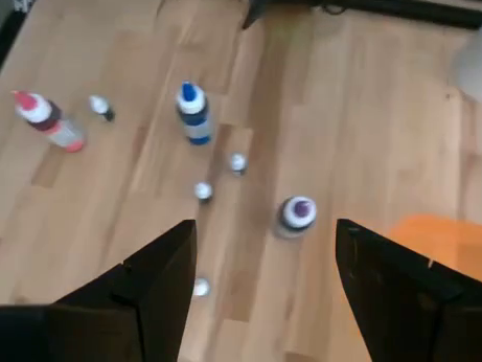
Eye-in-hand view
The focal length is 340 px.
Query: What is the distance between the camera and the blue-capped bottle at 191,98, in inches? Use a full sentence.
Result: The camera sees the blue-capped bottle at 191,98 at a depth of 13.5 inches.
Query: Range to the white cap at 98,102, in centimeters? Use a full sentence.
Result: In camera coordinates, the white cap at 98,102 has a depth of 40.5 centimeters.
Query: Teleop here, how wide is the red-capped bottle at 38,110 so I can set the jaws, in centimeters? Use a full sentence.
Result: The red-capped bottle at 38,110 has a width of 3.0 centimeters.
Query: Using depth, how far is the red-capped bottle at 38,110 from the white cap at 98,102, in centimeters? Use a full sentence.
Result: As the crow flies, the red-capped bottle at 38,110 to the white cap at 98,102 is 7.6 centimeters.
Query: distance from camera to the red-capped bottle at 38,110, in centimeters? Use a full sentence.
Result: In this image, the depth of the red-capped bottle at 38,110 is roughly 34.1 centimeters.
